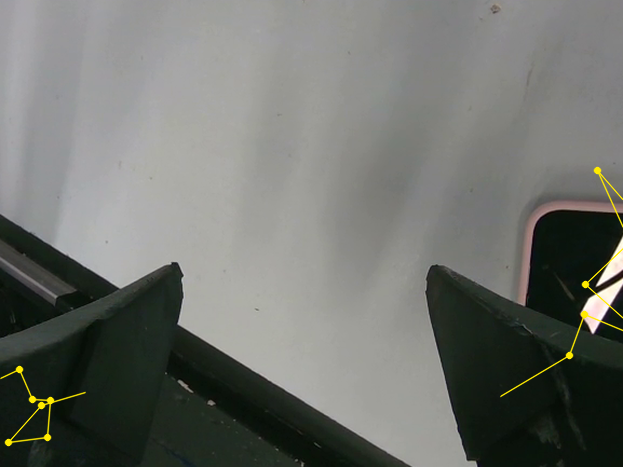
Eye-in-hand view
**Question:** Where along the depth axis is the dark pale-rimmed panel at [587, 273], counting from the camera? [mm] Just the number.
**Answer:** 192

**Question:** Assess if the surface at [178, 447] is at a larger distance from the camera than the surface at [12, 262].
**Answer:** nope

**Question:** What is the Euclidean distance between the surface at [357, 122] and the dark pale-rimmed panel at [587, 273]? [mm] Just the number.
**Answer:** 136

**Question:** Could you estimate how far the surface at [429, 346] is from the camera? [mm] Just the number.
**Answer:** 238

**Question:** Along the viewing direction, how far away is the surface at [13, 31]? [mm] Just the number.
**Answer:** 350

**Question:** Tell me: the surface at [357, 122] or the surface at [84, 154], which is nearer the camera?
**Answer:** surface at [357, 122]

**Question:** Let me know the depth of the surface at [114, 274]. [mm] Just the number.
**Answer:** 339

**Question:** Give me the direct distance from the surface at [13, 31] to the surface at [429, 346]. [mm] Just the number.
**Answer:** 412

